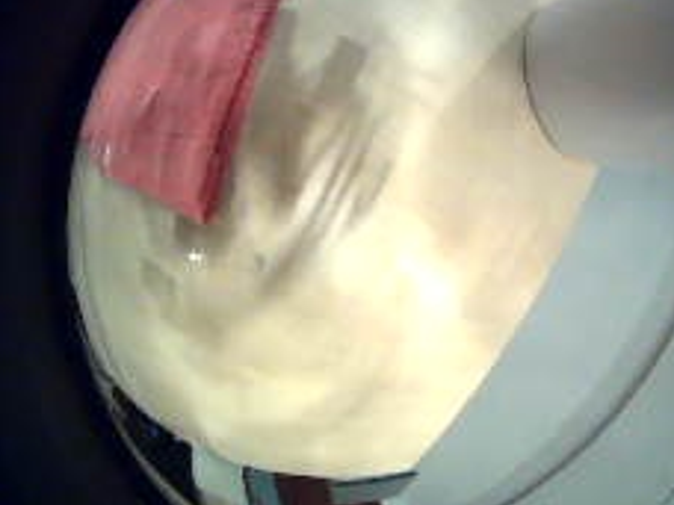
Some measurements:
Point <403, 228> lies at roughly 14.5cm from the camera.
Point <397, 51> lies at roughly 10.2cm from the camera.
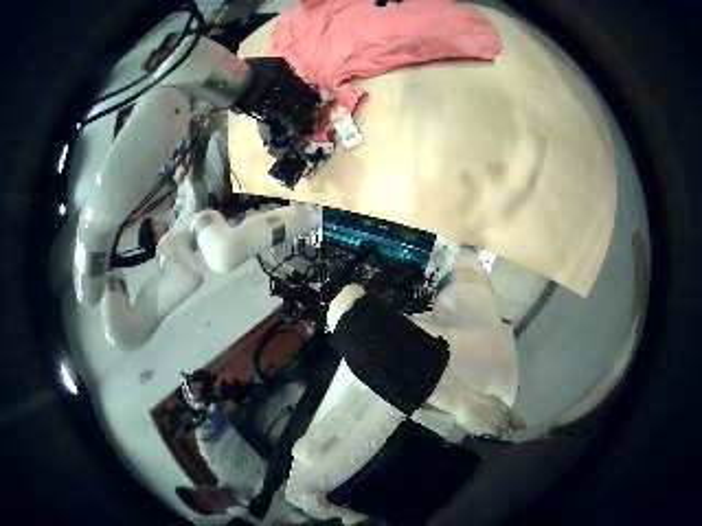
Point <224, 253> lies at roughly 29.6cm from the camera.
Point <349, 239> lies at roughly 48.0cm from the camera.
